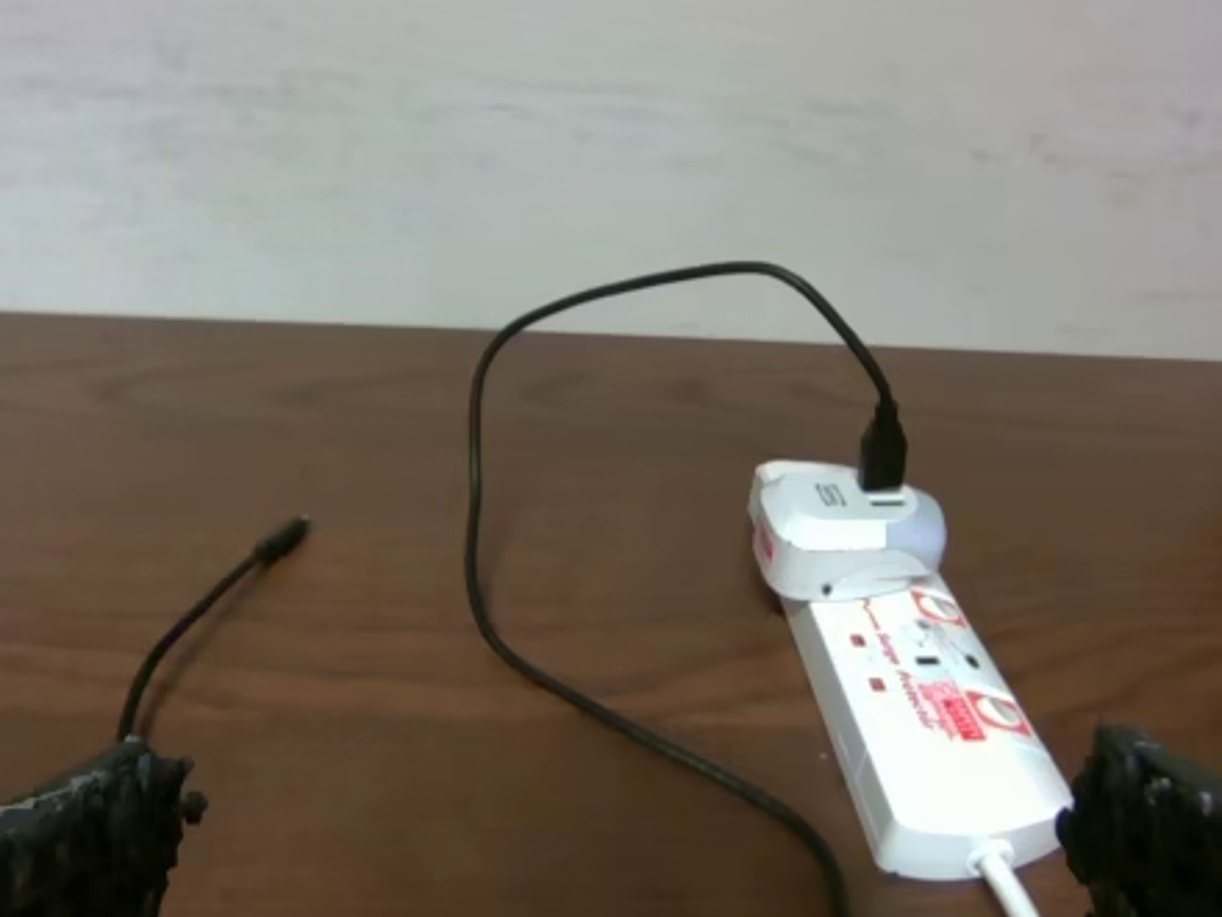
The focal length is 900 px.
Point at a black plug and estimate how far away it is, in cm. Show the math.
Position in the image: (884, 443)
Edges: (880, 489), (889, 400)
Apparent span = √((889 − 880)² + (489 − 400)²) = 89 px
Real span ≈ 3.5 cm
Depth = focal length × real span / apparent span = 900 × 3.5 / 89 = 35.4 cm
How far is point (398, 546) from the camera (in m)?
0.40
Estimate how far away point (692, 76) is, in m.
0.53
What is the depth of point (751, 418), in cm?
52.0
